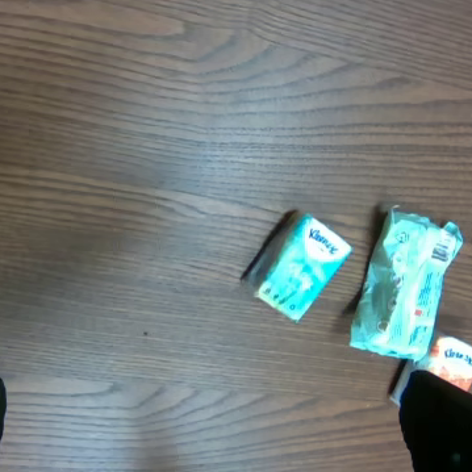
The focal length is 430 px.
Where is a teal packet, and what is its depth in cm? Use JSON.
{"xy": [417, 247], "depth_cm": 34.3}
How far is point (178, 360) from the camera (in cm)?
35.4
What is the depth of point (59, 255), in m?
0.323
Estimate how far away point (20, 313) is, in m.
0.326
